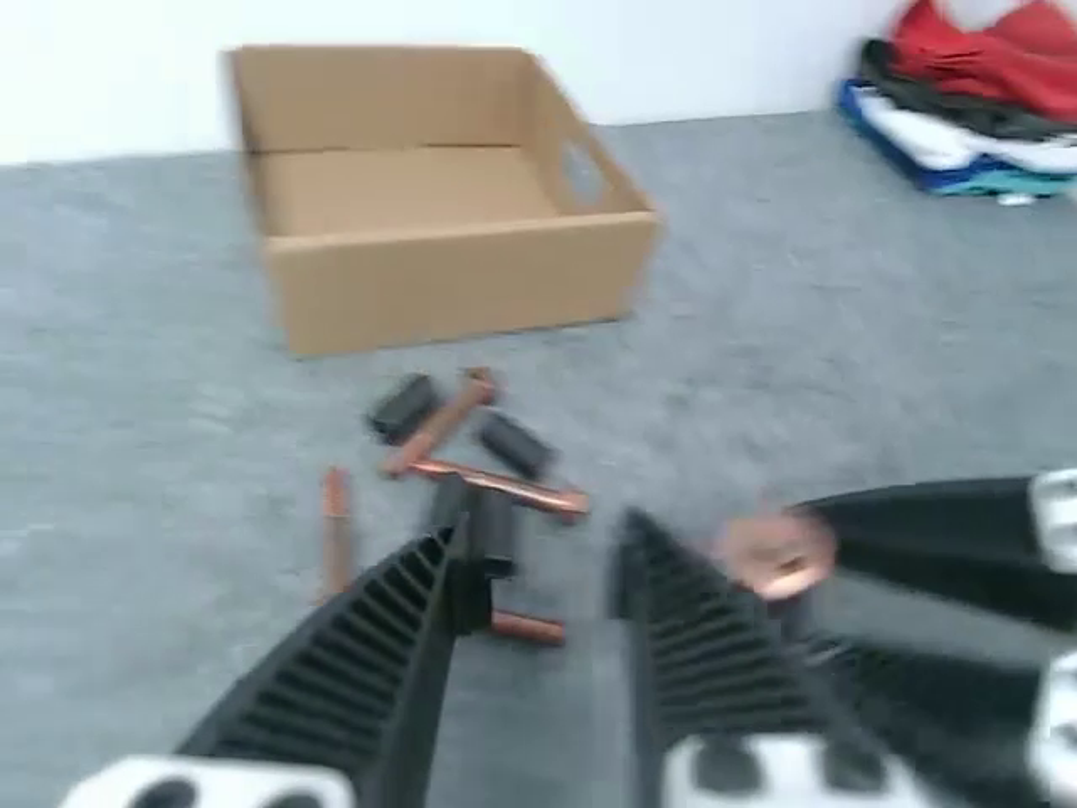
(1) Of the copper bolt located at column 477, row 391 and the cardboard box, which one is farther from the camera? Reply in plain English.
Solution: The cardboard box sits farther back.
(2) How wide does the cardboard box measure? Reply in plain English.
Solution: I'd estimate 205 mm.
